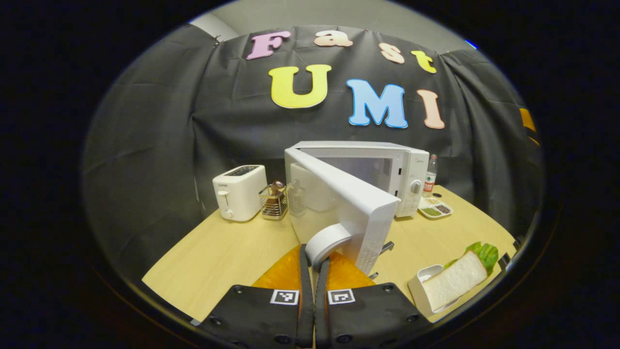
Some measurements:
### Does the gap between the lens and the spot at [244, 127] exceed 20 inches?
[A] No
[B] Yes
[B]

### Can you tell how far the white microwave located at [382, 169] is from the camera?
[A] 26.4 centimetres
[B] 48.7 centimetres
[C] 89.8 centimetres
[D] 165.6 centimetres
[B]

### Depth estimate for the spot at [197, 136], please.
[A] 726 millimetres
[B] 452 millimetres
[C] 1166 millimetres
[A]

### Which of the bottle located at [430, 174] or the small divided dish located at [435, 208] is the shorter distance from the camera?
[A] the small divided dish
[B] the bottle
[A]

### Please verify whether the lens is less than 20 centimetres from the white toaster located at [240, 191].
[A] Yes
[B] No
[B]

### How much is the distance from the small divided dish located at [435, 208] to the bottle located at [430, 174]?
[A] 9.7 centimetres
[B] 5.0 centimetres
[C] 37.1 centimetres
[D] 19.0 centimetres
[D]

